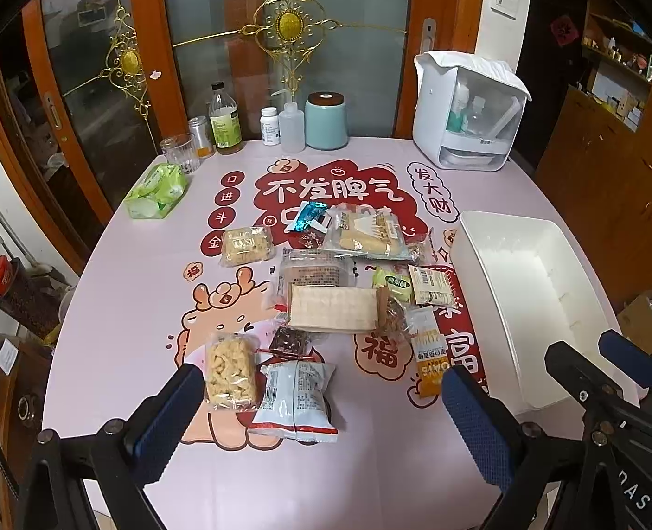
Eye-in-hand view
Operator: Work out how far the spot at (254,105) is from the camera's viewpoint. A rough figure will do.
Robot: 68cm.
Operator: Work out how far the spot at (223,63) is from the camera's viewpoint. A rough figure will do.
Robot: 57cm.
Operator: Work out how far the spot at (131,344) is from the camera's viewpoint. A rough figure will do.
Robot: 35cm.
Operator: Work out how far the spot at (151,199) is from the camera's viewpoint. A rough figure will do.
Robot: 50cm.
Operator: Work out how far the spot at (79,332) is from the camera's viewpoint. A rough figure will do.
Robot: 35cm.
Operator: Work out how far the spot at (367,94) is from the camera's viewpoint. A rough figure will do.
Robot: 69cm.
